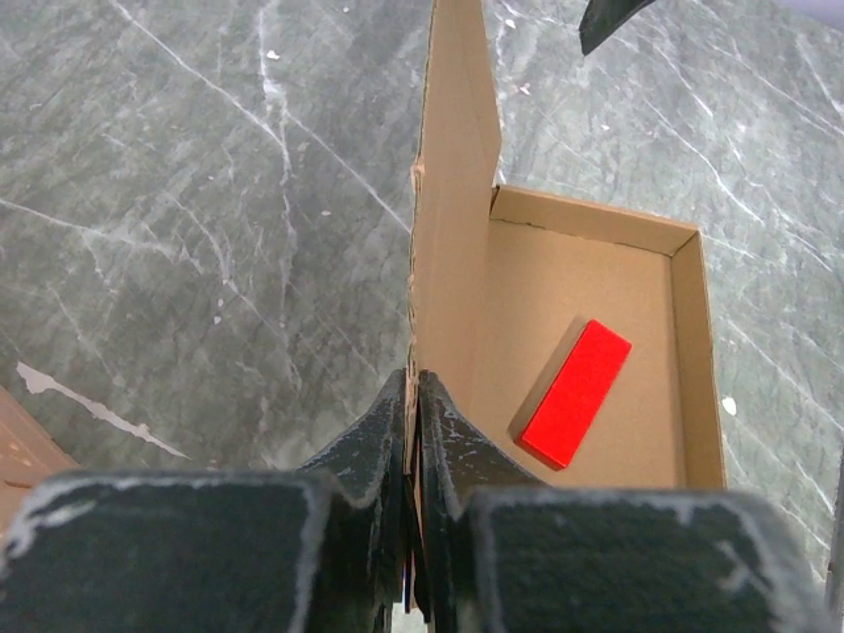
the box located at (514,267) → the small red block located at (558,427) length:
104 mm
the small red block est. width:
28 mm
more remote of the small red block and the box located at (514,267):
the box
